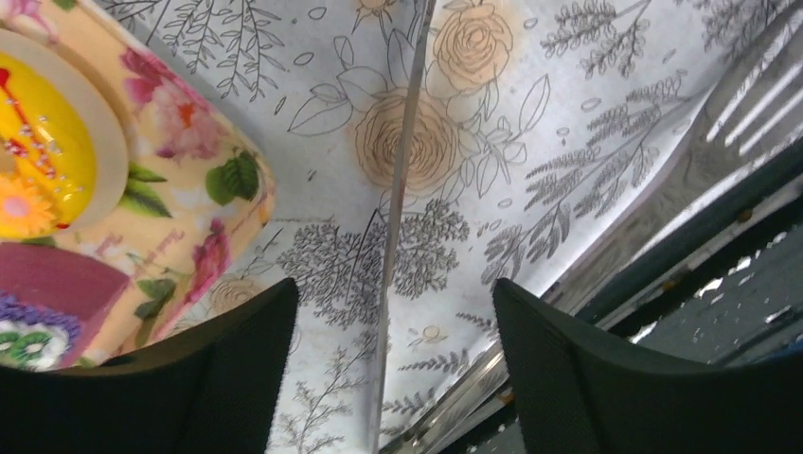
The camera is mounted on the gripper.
Prompt: What distance lies between the blade and the tips of the gripper?
Response: roughly 6.4cm

Prompt: Is it a move to the right to line the TCP up with the yellow doughnut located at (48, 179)?
Response: no

